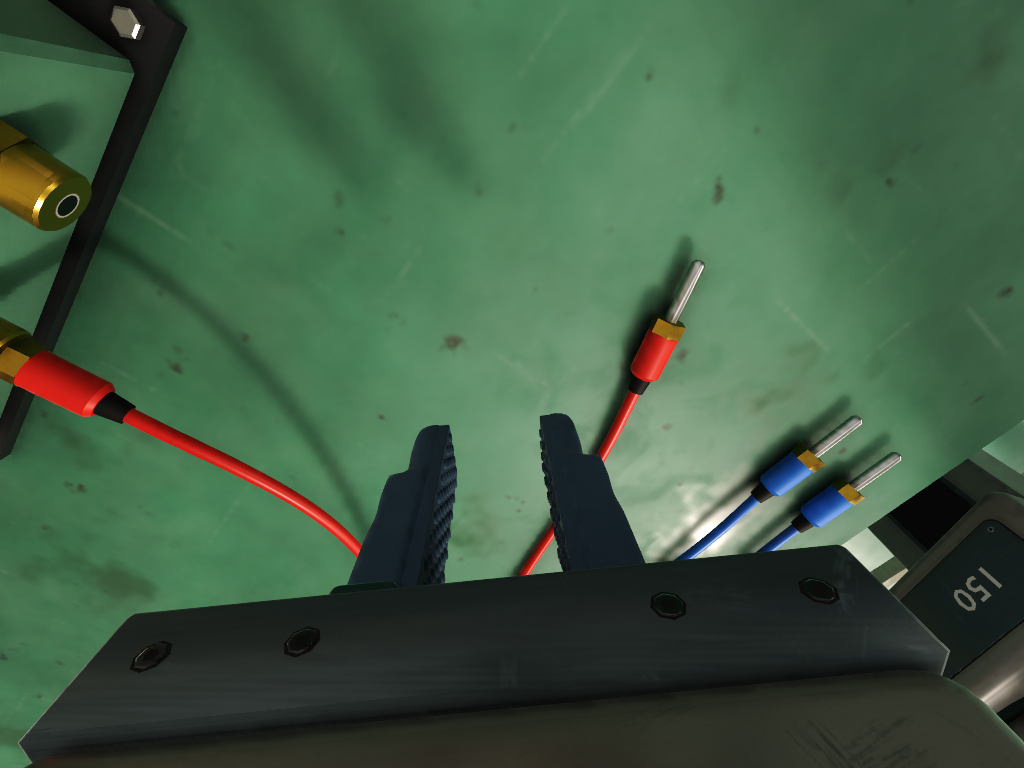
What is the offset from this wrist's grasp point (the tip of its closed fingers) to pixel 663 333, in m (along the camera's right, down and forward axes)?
(0.076, -0.045, 0.063)

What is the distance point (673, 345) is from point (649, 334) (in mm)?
12

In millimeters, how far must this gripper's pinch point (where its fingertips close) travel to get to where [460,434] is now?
104

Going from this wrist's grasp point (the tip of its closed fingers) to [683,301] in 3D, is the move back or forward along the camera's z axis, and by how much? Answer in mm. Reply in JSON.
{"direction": "forward", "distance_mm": 59}

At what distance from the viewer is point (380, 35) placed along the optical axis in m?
0.180

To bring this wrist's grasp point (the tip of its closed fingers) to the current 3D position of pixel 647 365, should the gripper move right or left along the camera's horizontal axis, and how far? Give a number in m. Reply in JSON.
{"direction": "right", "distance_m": 0.071}

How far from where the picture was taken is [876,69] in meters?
0.192

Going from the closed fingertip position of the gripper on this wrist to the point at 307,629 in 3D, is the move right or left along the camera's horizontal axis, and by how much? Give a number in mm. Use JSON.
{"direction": "left", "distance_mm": 24}

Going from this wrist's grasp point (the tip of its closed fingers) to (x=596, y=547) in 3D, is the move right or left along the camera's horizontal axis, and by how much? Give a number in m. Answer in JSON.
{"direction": "right", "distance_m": 0.022}

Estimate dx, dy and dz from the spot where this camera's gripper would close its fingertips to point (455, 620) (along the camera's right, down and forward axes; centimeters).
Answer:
(-0.3, 1.2, -9.6)

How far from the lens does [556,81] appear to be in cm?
18.9

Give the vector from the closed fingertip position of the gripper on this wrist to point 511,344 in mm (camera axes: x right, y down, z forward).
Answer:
(5, -41, 78)

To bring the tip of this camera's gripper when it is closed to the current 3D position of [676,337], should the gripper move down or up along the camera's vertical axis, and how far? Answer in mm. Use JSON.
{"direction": "up", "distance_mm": 43}

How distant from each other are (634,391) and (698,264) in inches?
2.65

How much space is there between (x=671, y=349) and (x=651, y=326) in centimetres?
1.5

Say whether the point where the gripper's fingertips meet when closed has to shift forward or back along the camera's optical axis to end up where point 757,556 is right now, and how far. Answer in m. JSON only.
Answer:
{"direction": "back", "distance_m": 0.090}

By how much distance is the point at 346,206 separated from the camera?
0.681 ft

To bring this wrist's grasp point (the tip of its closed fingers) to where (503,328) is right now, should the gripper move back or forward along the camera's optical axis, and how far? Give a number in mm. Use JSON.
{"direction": "forward", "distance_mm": 74}

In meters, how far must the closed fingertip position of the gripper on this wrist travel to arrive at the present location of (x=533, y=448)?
0.110

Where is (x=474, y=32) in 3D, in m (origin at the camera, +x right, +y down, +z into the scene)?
(-0.014, -0.132, 0.181)
